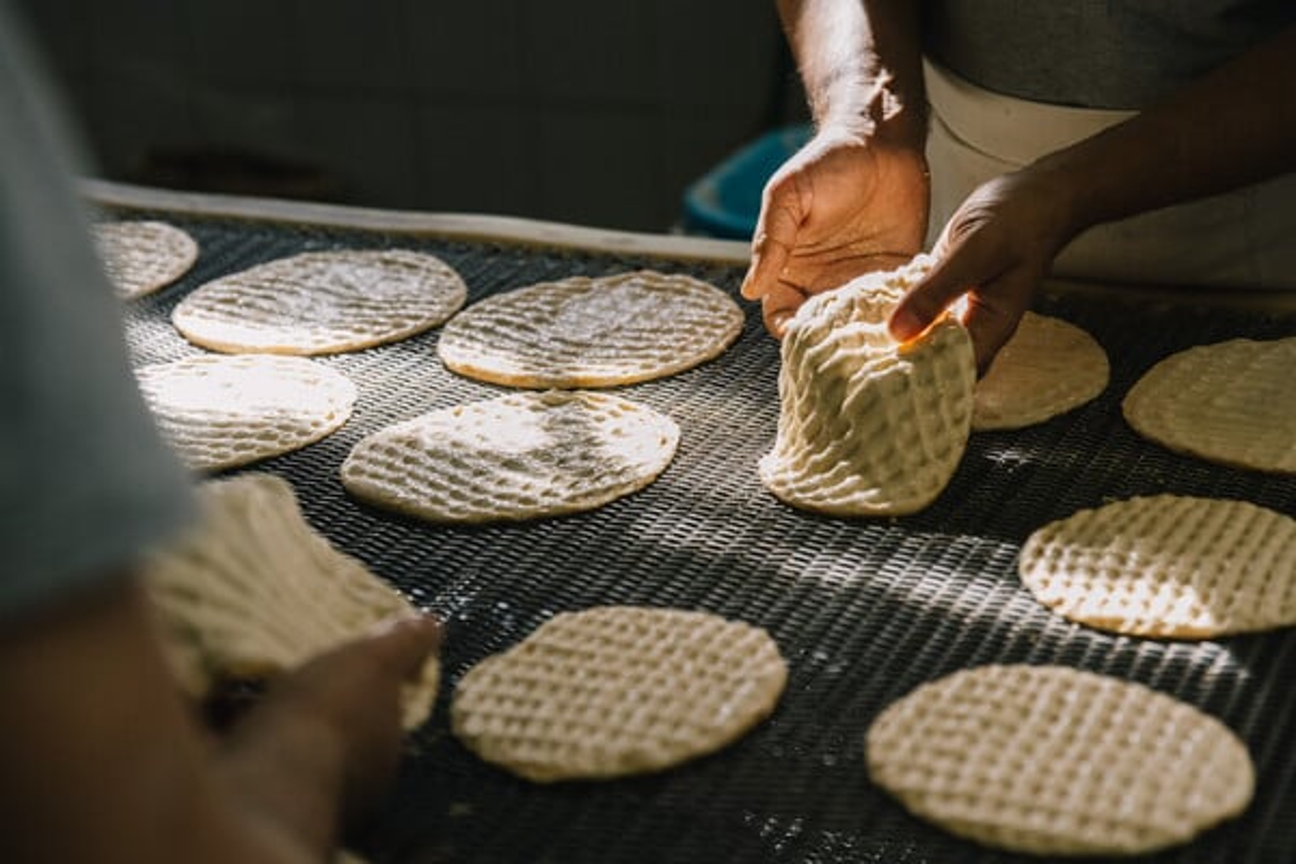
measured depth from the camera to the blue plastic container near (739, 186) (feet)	7
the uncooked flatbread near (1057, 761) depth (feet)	4
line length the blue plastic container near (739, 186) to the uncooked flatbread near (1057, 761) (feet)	4
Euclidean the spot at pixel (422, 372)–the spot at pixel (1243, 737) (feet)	2
